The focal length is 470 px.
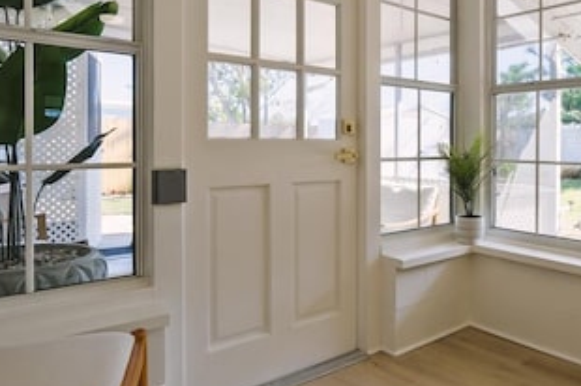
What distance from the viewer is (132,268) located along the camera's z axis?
2.00m

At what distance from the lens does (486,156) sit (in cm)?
277

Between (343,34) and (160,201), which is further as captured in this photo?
(343,34)

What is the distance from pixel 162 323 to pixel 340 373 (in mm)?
949

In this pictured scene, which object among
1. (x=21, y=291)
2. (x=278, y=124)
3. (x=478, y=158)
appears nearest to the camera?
(x=21, y=291)

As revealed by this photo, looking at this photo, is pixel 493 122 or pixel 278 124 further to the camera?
pixel 493 122

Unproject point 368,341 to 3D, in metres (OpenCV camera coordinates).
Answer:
(0.44, 0.78, 2.53)

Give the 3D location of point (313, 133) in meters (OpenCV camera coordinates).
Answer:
(0.14, -0.30, 2.35)

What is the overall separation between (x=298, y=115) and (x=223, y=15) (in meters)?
0.55

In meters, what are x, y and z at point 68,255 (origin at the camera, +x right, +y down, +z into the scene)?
(-0.74, 0.21, 1.89)

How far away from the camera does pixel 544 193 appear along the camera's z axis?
8.29ft

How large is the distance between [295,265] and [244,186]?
0.46 meters

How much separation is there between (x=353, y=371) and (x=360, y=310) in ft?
1.00

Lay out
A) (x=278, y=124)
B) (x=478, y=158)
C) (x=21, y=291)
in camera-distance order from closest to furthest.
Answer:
(x=21, y=291) → (x=278, y=124) → (x=478, y=158)

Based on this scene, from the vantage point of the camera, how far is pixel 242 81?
215 cm

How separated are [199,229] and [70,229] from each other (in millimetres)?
444

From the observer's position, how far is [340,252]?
2.46 m

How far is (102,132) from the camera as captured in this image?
1.90 m

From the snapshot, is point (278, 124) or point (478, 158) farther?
point (478, 158)

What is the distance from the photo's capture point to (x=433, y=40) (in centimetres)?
279

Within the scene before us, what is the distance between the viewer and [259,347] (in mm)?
2277

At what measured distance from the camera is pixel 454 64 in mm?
2889

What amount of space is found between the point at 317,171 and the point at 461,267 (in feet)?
3.71
